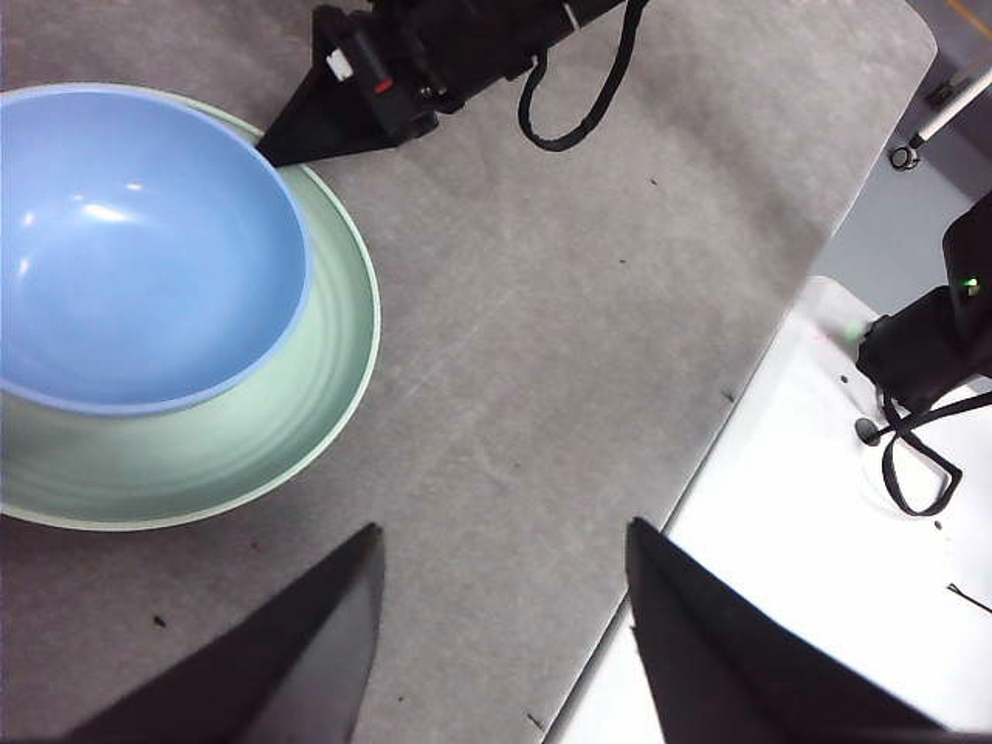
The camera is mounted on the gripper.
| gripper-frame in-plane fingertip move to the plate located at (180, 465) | Left: 5.3 in, down: 2.6 in. |
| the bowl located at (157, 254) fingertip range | 9.8 in. |
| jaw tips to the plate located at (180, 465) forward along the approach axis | 6.0 in. |
